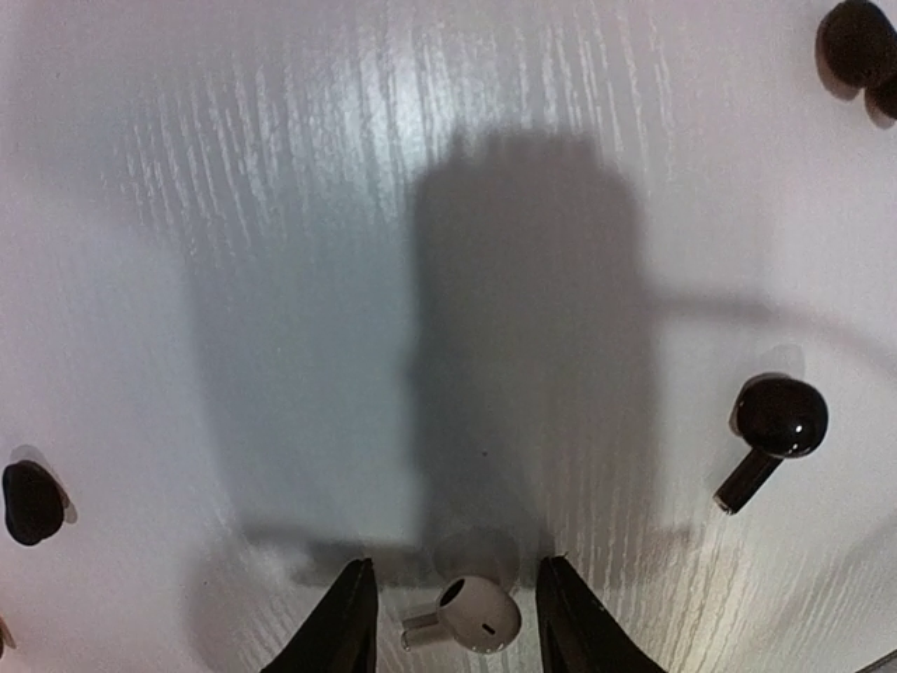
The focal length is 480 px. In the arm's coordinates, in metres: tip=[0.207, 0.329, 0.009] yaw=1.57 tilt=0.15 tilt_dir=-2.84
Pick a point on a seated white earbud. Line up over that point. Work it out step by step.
Seated white earbud: pixel (474, 616)
Where the gripper would land: (456, 581)
Offset right in the image ≈ 0.004 m
Offset up in the image ≈ 0.000 m
Image right, in the arm's axes = (cos(yaw), sin(yaw)) = (cos(1.57), sin(1.57)) = (0.001, 1.000)
Image up, in the arm's axes = (-sin(yaw), cos(yaw)) = (-1.000, 0.001)
Move = offset right × image right + offset up × image up = 0.004 × (0.001, 1.000) + 0.000 × (-1.000, 0.001) = (0.000, 0.004) m
Goal = tip + move = (0.207, 0.329) + (0.000, 0.004) = (0.207, 0.333) m
Distance to move = √(0.000² + 0.004²) = 0.004 m
Lined up before moving (within 0.02 m)? 0.004 < 0.02, so yes
